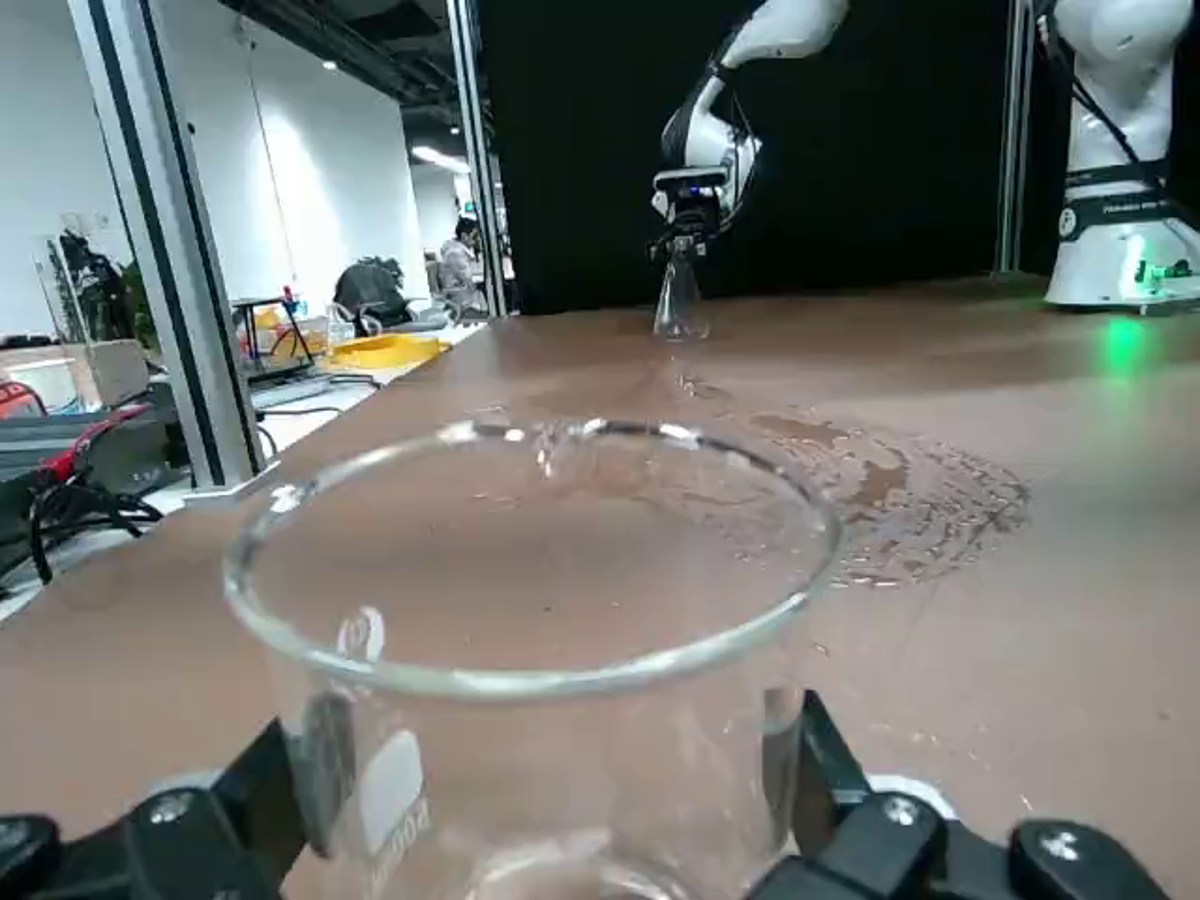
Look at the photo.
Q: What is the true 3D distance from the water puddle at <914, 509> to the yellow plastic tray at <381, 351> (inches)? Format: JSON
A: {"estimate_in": 39.8}
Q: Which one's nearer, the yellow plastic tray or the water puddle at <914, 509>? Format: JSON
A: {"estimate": "water puddle"}
